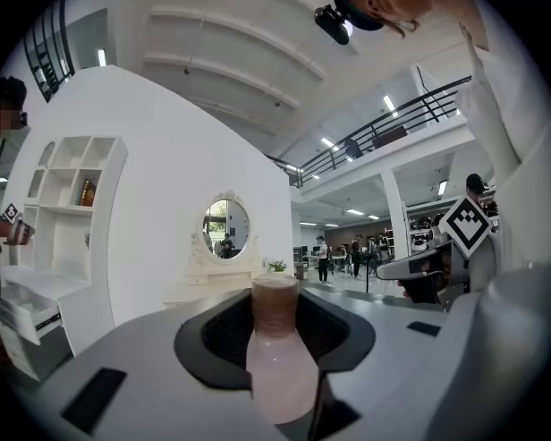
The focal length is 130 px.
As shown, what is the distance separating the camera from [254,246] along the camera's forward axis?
1.35 metres

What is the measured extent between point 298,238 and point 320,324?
5.21 m

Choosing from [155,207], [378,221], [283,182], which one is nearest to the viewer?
[155,207]

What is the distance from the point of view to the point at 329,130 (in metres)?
4.39

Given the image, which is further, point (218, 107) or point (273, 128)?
point (273, 128)

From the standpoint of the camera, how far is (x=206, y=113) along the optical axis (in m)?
1.34

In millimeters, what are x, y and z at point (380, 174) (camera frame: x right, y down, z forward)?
(2254, -992, 2397)

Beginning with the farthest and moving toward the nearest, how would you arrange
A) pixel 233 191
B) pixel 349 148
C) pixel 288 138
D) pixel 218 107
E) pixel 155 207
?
pixel 288 138 → pixel 218 107 → pixel 349 148 → pixel 233 191 → pixel 155 207

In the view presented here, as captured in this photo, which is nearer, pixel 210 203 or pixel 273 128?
pixel 210 203

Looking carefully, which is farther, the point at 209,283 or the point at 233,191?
the point at 233,191

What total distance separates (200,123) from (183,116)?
23.1cm

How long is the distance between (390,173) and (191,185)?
3280 millimetres

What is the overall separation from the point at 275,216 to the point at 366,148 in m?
3.39

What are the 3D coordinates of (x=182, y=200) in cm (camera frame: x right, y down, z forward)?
(-82.0, -17.7, 105.8)

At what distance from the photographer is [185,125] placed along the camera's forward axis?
116.5 centimetres

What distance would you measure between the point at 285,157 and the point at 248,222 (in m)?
5.25

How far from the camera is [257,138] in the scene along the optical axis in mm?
5447

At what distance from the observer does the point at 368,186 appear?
10.750 feet

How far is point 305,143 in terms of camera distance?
512.8 centimetres

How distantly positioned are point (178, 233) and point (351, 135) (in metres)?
4.38

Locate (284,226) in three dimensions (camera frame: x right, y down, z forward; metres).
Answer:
(0.117, 0.078, 1.671)

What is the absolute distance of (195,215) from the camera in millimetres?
1097

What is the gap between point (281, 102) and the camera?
3888 millimetres
